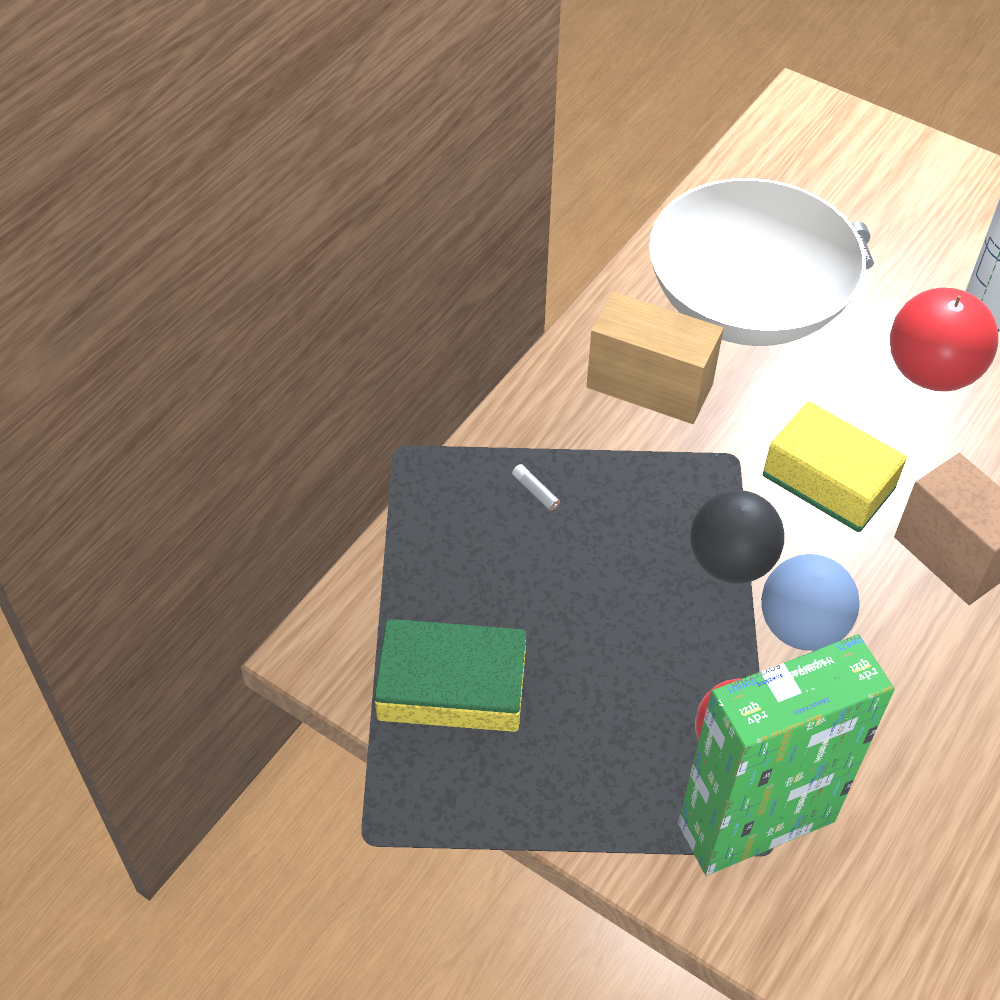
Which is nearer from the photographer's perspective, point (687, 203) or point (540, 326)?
point (687, 203)

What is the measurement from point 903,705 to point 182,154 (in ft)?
2.20

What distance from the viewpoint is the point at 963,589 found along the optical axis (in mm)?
1073

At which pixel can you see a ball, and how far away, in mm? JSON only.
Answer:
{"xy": [737, 536], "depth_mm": 1036}

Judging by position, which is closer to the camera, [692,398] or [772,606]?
[772,606]

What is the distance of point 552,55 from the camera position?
63.27 inches

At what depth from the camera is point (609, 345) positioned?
114.7cm

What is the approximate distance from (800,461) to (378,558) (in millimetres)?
319

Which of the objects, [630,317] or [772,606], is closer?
[772,606]

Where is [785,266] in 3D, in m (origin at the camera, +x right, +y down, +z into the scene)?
(0.241, -0.197, 1.268)

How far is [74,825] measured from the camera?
181.0 cm

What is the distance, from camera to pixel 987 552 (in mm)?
1029

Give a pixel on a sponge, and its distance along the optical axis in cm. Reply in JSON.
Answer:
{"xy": [450, 675], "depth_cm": 100.0}

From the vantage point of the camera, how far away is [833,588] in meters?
1.01

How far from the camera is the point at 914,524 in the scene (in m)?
1.08

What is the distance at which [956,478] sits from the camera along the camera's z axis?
1059 mm

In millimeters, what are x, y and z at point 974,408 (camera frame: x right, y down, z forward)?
(376, -73, 1188)

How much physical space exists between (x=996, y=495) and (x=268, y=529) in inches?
30.86

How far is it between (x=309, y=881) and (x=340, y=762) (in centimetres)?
15.7
